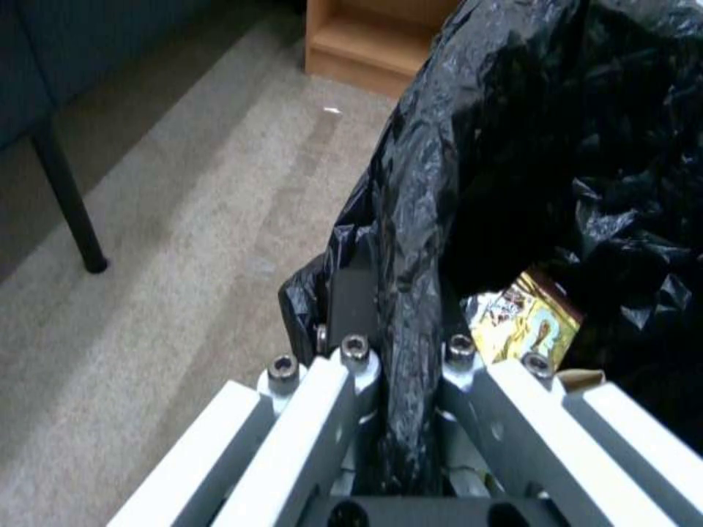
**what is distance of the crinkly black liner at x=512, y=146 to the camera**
17.3 cm

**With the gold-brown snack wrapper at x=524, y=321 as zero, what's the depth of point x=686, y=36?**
-9.2 cm

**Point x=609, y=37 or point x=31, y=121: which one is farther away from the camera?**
point x=31, y=121

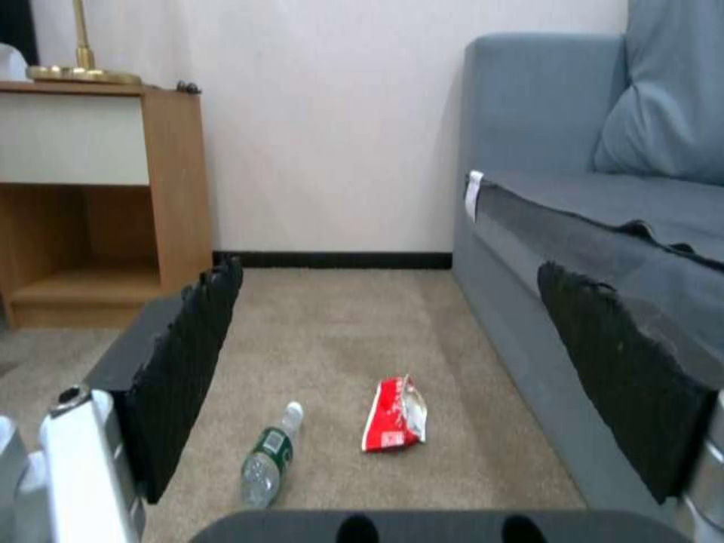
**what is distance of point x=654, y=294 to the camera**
38.5 cm

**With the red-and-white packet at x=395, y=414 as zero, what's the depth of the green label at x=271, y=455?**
-15.7 cm

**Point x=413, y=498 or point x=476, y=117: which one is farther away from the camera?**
point x=476, y=117

